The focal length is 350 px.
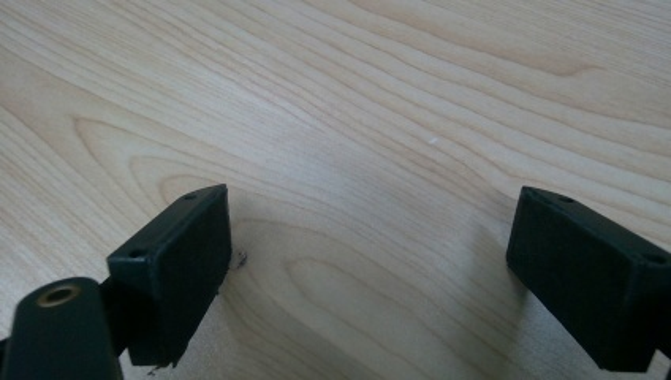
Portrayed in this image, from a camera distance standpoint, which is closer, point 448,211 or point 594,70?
point 448,211

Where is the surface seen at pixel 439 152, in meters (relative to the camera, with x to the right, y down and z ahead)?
(0.035, -0.013, 0.117)

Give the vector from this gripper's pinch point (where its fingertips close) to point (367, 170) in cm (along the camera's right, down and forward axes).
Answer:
(0.2, -1.3, 0.2)

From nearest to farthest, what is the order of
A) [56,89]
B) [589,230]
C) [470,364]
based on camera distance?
[589,230] → [470,364] → [56,89]

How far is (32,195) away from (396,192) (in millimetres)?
118

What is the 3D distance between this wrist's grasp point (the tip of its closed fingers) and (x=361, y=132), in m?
0.028

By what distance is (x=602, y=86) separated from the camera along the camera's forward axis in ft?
0.428

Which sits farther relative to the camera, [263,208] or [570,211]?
[263,208]

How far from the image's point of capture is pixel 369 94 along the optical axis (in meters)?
0.129

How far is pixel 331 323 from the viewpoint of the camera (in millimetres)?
92

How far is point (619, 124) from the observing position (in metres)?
0.122

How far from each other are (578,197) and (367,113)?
0.074 m

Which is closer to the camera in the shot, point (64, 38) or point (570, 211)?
point (570, 211)

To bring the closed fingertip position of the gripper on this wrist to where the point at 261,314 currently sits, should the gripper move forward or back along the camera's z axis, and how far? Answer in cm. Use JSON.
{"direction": "back", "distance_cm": 1.9}

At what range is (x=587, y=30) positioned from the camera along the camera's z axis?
14.5 cm

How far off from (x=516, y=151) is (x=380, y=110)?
4.9 centimetres

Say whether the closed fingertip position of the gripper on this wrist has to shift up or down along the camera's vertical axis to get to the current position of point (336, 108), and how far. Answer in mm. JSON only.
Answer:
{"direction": "up", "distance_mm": 36}

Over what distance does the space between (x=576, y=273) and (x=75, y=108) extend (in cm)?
16.3

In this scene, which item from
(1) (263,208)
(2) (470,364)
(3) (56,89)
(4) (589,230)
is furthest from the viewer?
(3) (56,89)

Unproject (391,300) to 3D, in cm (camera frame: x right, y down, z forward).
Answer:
(1.6, 3.0, 9.5)

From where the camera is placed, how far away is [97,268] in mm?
100

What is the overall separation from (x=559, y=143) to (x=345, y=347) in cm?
9.9

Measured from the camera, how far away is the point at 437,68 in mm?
135

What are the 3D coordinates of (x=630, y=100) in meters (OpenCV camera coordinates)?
(0.110, -0.033, 0.127)

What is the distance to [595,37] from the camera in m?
0.143

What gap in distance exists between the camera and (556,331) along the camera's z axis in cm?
9.1

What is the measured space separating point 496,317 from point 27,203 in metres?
0.146
